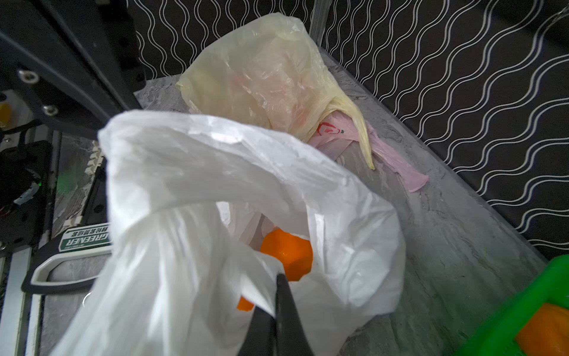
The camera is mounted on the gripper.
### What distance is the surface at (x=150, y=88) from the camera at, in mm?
about 492 mm

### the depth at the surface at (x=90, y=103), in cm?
about 9.7 cm

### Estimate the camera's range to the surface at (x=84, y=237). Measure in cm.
about 28.3 cm

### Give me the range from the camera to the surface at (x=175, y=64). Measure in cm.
about 57.4 cm

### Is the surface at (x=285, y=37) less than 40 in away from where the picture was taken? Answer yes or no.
yes

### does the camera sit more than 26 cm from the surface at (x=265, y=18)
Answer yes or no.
yes

